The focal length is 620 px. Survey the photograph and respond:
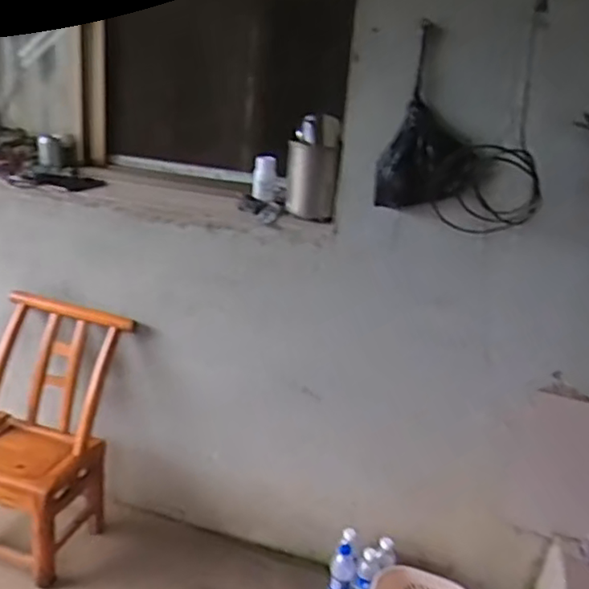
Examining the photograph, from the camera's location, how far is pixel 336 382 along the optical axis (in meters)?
1.798

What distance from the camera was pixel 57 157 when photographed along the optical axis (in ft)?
6.674

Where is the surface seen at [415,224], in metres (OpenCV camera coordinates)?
(0.302, -0.175, 1.543)

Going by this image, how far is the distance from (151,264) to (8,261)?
1.701 ft

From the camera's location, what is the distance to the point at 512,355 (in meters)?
1.570

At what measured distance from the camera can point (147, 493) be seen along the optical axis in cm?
202.9

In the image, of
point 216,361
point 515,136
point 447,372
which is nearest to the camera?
point 515,136

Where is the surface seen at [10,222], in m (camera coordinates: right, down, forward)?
(-0.881, -0.225, 1.913)

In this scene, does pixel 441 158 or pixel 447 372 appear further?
pixel 447 372

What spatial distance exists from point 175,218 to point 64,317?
48.6cm

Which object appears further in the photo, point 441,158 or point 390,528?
point 390,528

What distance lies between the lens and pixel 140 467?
2.006 meters

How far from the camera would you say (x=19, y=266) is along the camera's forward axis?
6.407 ft

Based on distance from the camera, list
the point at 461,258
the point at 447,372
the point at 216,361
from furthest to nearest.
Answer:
the point at 216,361, the point at 447,372, the point at 461,258

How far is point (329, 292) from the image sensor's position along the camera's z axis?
1.715m

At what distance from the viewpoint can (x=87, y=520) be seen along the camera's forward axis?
192.7 centimetres

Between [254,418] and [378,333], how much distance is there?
0.499 m

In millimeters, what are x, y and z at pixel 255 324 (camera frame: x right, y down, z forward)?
(-115, 87, 1804)

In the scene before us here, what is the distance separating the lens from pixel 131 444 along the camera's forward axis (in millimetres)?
1988

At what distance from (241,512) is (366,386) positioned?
2.044ft

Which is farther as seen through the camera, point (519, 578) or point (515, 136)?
point (519, 578)

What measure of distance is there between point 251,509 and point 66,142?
1352mm

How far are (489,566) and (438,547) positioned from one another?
155mm
